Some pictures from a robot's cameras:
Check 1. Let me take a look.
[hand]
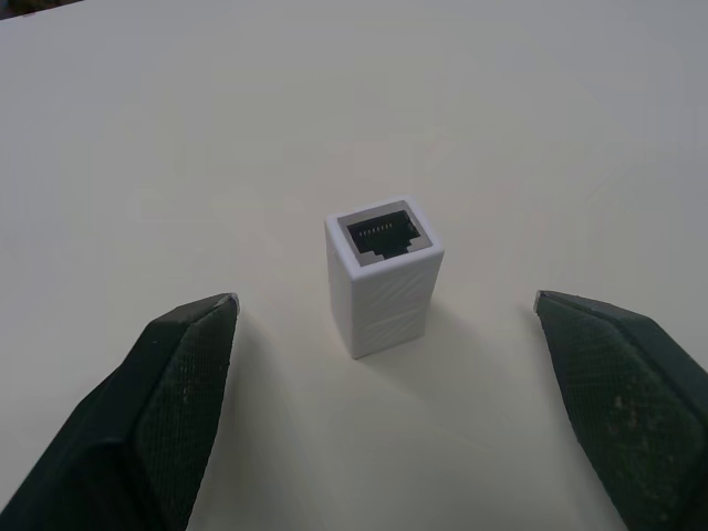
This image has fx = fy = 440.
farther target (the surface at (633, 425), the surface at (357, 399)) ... the surface at (357, 399)
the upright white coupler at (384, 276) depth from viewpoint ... 8.2 cm
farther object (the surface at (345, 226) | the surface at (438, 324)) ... the surface at (438, 324)
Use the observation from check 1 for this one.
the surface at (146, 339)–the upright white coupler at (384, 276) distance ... 4.2 cm
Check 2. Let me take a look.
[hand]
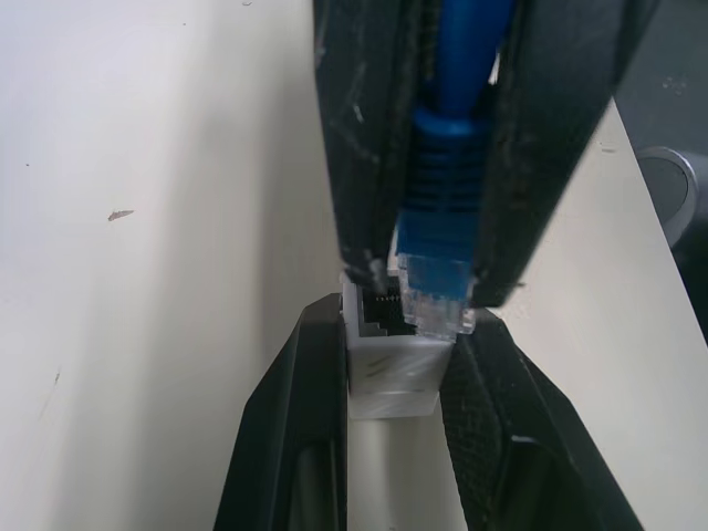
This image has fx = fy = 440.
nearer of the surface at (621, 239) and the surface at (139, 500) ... the surface at (139, 500)
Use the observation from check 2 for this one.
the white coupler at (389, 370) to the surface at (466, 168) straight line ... 4.2 cm
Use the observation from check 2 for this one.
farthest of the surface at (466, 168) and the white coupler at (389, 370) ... the white coupler at (389, 370)
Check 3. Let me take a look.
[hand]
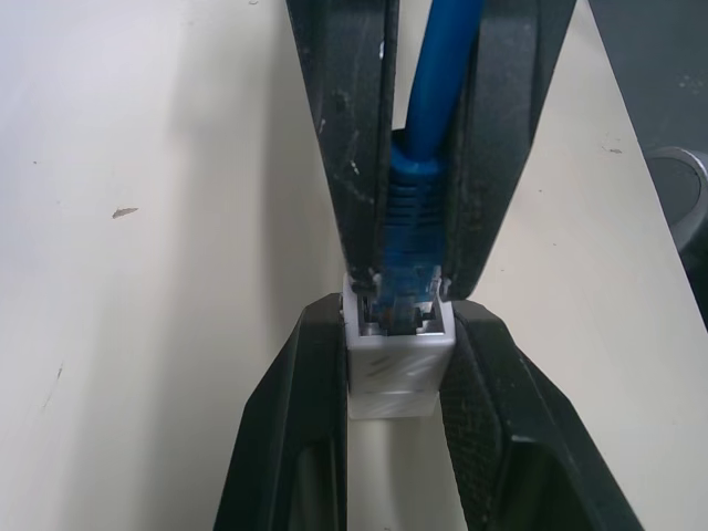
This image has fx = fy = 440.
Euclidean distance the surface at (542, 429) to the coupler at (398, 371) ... 2.9 cm
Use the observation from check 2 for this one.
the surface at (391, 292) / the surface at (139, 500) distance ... 7.8 cm
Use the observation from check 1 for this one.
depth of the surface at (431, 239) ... 8.5 cm
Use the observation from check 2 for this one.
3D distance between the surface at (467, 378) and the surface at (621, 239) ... 9.8 cm
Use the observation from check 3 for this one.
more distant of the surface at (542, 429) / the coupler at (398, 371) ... the coupler at (398, 371)
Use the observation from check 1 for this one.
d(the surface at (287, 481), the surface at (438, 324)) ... 4.9 cm
